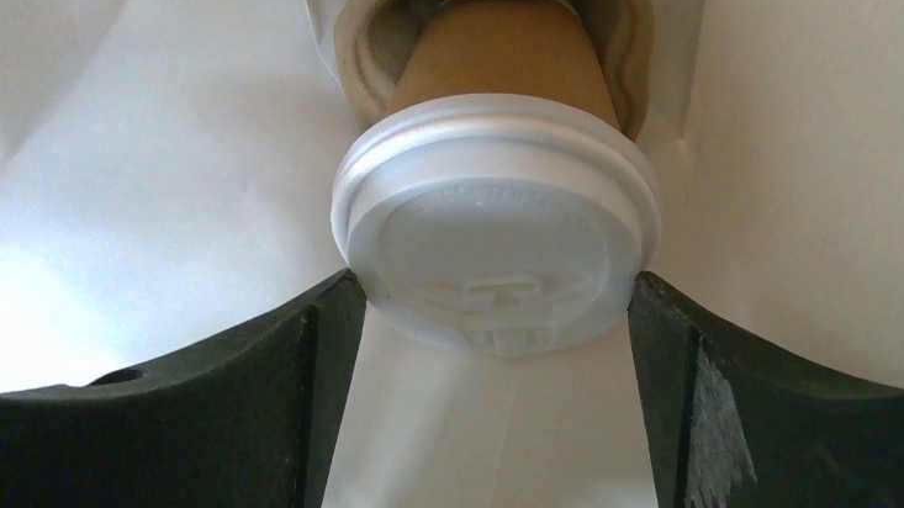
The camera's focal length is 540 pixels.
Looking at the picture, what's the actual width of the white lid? 83 mm
